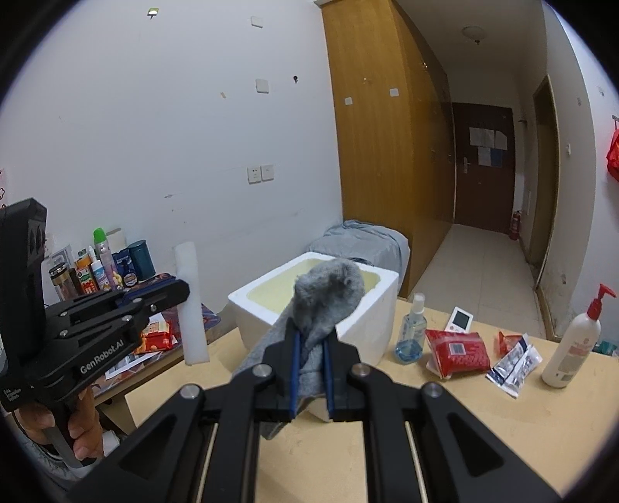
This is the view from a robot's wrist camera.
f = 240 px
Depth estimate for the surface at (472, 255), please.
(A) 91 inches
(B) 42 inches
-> A
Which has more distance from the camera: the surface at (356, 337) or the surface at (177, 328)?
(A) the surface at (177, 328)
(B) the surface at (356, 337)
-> A
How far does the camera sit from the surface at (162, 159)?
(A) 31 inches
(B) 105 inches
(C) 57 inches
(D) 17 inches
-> A
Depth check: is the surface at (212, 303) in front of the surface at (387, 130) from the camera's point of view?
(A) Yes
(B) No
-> A
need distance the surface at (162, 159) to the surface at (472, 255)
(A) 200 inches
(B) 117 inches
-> B
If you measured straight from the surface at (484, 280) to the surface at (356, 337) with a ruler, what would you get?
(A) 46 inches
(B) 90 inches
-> B
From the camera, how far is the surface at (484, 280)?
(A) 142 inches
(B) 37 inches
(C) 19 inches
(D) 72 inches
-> D
